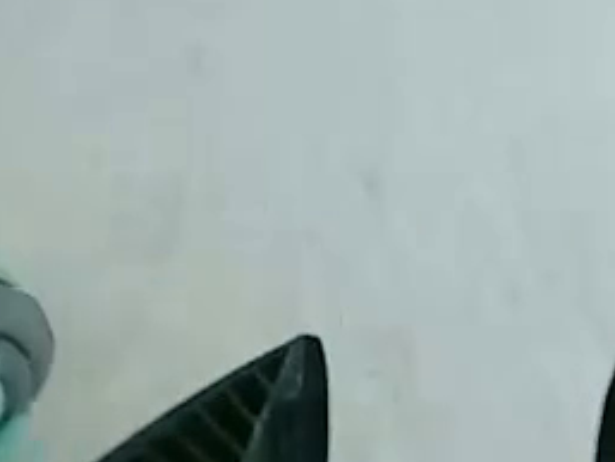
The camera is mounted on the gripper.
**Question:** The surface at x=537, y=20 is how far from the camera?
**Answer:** That's 33.7 cm.

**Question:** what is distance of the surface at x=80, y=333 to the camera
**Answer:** It's 31.8 cm away.

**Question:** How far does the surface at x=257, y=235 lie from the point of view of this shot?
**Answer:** It's about 32.4 cm away.

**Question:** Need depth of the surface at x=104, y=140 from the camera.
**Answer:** It's 34.1 cm away.

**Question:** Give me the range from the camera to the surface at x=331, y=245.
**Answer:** Close to 32.0 cm.

